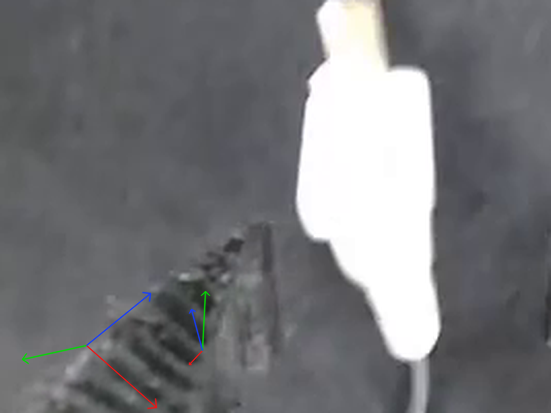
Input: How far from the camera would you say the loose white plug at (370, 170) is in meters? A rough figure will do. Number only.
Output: 0.12
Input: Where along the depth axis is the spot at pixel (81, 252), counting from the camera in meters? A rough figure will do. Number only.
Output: 0.14
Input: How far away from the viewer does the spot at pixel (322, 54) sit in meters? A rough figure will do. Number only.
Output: 0.12
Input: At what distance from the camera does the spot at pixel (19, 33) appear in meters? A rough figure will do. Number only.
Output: 0.12
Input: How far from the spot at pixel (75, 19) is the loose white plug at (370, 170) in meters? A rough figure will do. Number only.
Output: 0.04
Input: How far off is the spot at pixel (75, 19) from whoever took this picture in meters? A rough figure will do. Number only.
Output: 0.12
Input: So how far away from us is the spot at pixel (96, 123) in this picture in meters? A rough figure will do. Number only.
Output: 0.13
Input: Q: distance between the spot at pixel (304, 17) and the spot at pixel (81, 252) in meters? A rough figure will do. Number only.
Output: 0.05
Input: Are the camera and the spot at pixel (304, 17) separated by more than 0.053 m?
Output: Yes.
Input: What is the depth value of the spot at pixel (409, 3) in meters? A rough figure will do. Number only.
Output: 0.11
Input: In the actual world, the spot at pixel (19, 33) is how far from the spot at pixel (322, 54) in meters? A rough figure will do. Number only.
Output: 0.04
